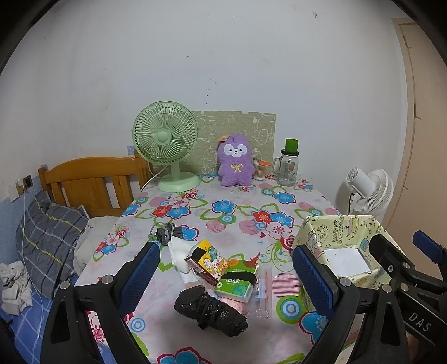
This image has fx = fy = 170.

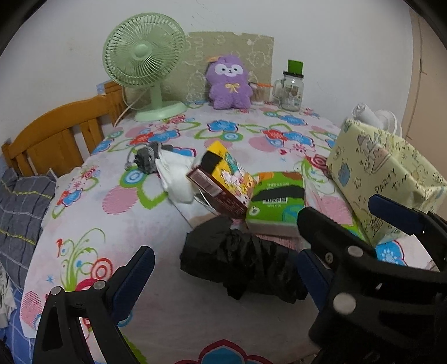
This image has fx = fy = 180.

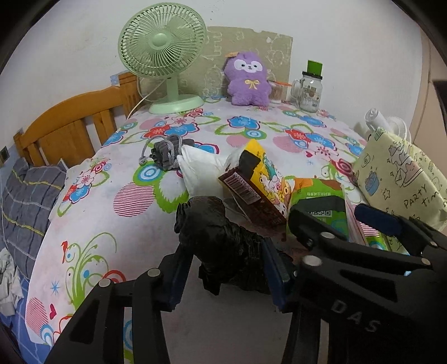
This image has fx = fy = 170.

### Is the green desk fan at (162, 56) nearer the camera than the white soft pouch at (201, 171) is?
No.

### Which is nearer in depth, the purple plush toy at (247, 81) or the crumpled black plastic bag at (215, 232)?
crumpled black plastic bag

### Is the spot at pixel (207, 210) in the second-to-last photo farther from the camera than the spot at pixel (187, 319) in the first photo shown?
No.

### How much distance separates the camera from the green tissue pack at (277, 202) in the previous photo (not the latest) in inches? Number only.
6.2

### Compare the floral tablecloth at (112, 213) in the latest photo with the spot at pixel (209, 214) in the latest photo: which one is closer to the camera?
spot at pixel (209, 214) in the latest photo

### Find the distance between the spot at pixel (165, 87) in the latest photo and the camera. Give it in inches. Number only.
20.0

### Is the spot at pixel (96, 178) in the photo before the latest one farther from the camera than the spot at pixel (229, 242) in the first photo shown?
No.

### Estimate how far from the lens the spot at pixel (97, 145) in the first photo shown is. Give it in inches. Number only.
26.5

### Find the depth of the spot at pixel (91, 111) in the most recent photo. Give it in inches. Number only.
18.5

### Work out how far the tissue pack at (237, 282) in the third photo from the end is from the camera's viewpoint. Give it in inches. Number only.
9.4

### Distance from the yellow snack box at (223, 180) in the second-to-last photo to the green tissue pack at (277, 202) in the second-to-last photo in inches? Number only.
2.2

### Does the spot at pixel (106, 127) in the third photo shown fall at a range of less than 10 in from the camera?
No.

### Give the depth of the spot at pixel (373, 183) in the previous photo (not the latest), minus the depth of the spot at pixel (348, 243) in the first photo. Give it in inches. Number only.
-6.3

